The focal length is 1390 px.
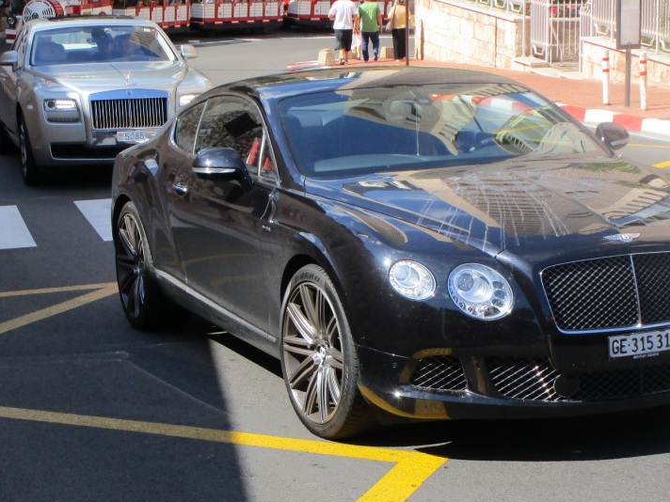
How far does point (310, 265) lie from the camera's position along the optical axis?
6220 millimetres

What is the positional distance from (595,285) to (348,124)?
196 centimetres

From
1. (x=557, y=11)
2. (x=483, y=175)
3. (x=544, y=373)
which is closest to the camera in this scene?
(x=544, y=373)

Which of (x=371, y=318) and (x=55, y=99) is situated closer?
(x=371, y=318)

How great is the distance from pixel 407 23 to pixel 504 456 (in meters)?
25.3

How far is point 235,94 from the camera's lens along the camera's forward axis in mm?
7668

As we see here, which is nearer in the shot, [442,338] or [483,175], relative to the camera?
[442,338]

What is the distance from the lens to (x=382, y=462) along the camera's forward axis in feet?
19.3

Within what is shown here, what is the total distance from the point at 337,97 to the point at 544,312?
87.8 inches

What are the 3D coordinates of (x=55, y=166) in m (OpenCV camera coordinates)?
(-3.03, -0.91, 15.23)

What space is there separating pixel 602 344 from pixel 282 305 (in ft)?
5.39

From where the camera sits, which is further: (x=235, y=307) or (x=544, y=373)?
(x=235, y=307)

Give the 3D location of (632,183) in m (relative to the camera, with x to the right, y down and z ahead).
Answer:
(1.38, -0.31, 6.45)

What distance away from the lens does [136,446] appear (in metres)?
6.32

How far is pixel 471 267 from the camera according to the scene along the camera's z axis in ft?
18.4

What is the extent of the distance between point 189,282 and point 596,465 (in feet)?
9.46

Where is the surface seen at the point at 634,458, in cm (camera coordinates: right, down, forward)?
(124, 86, 572)

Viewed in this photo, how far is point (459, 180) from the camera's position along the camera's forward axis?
21.2ft

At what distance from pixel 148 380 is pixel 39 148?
26.9 feet

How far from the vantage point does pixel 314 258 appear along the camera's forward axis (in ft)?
20.2

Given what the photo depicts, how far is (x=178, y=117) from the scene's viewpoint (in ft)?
27.9

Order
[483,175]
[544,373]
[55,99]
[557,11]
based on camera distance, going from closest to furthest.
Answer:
1. [544,373]
2. [483,175]
3. [55,99]
4. [557,11]

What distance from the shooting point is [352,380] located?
5.88 metres
